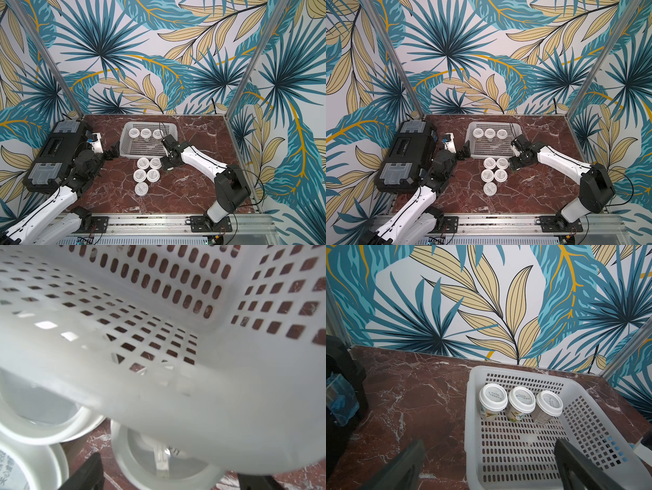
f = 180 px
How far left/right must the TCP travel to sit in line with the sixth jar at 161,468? left by 0.005 meters
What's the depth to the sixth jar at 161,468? 0.104 meters
